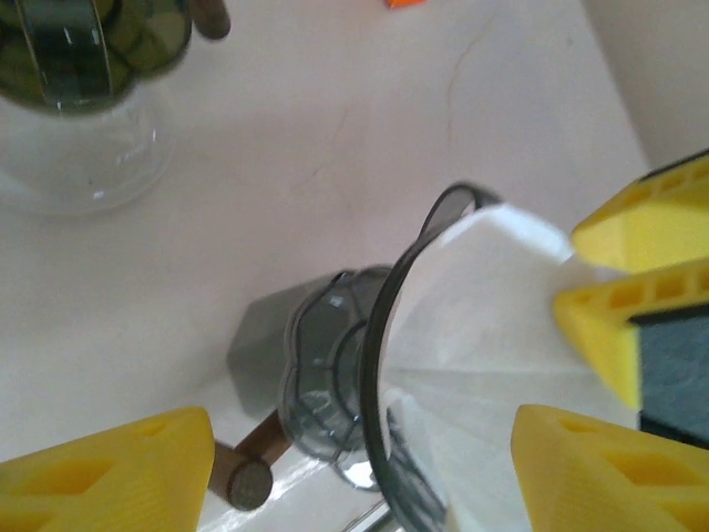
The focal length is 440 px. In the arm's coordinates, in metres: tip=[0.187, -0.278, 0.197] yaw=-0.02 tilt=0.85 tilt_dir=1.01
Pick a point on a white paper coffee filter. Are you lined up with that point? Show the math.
White paper coffee filter: at (476, 349)
Where the gripper would land if it went straight down: (201, 397)
Gap right in the image ~ 0.080 m
Gap up in the image ~ 0.021 m
Image right, in the arm's axes = (cos(yaw), sin(yaw)) = (cos(-0.02), sin(-0.02)) = (1.000, -0.020)
Image up, in the arm's axes = (-sin(yaw), cos(yaw)) = (0.020, 1.000)
Move = gap right * image right + gap up * image up = 0.080 * (1.000, -0.020) + 0.021 * (0.020, 1.000) = (0.080, 0.019) m
Target = tip + move = (0.187, -0.278) + (0.080, 0.019) = (0.267, -0.259) m
Length of the move = sqrt(0.080**2 + 0.019**2) = 0.082 m
Lined up (within 0.02 m)? 0.082 >= 0.02, so no
